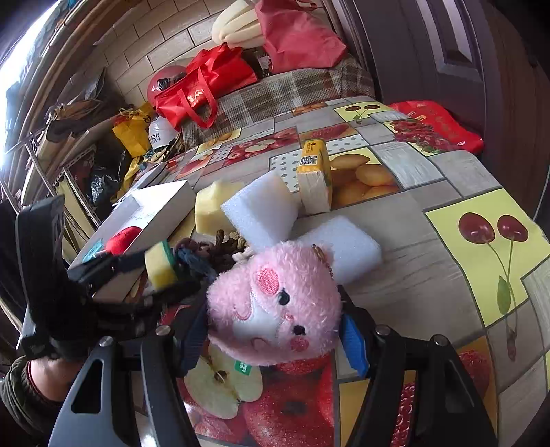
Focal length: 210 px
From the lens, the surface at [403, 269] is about 13.3 cm away.
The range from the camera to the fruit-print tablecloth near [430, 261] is 12.6 cm.
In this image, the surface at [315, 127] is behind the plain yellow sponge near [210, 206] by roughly 21.2 cm.
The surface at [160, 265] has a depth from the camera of 16.7 cm.
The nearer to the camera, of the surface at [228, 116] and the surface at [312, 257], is the surface at [312, 257].
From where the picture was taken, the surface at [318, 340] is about 8.5 cm away.
